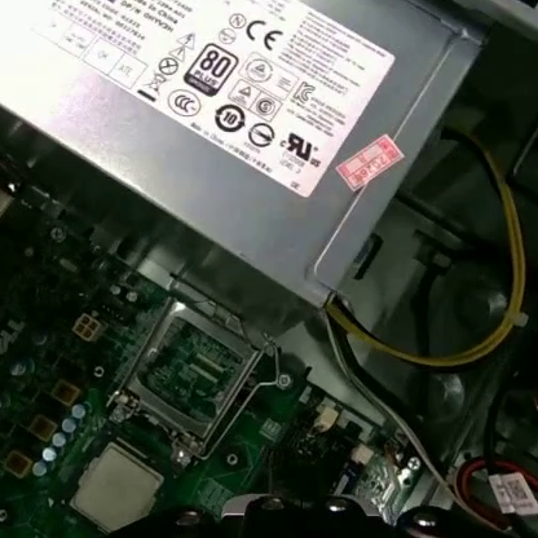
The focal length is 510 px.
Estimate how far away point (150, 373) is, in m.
0.244
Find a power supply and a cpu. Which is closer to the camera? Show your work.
Power supply: at (176, 95), depth: about 11.8 cm
Cpu: at (117, 484), depth: about 22.7 cm
Depths: 11.8 < 22.7
Closer to the camera: power supply
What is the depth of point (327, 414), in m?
0.229
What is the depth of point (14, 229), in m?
0.241
